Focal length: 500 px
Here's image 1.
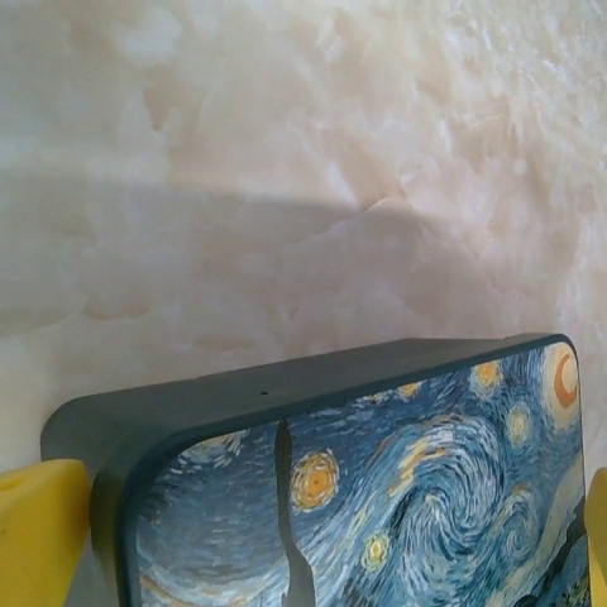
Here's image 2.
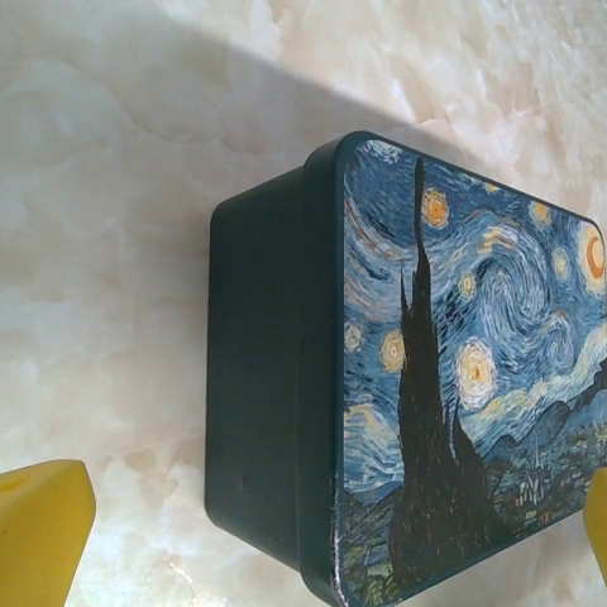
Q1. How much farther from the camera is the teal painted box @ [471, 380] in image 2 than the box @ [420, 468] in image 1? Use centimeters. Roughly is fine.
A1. 3 centimeters

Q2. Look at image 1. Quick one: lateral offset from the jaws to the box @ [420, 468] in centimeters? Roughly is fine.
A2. Right: 2 centimeters

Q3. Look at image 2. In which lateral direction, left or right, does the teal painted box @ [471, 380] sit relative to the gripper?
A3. Right

